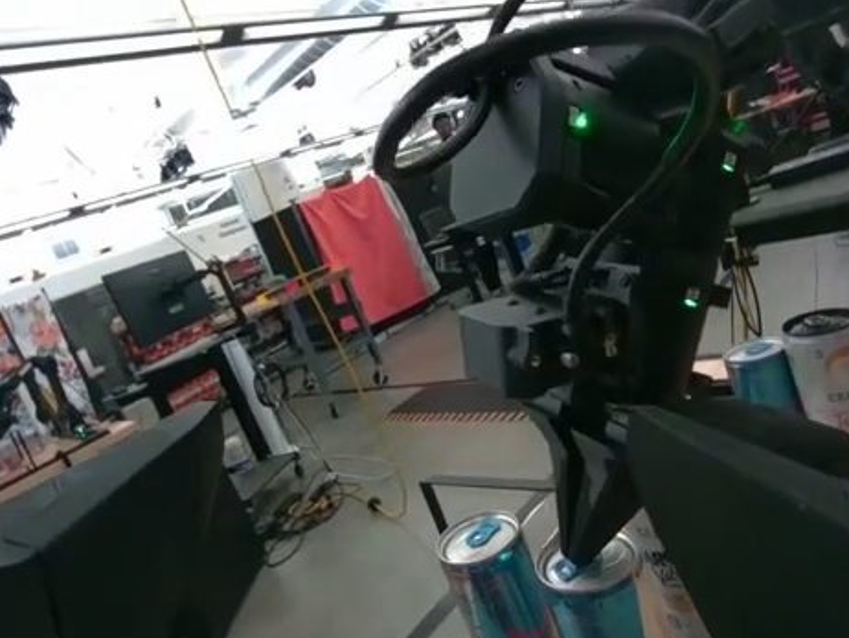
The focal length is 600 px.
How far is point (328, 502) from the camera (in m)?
3.067
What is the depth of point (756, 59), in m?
0.244
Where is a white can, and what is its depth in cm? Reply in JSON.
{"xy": [827, 339], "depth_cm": 47.5}
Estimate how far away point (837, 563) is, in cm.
6.4
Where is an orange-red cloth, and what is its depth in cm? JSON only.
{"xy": [350, 216], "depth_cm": 550.4}
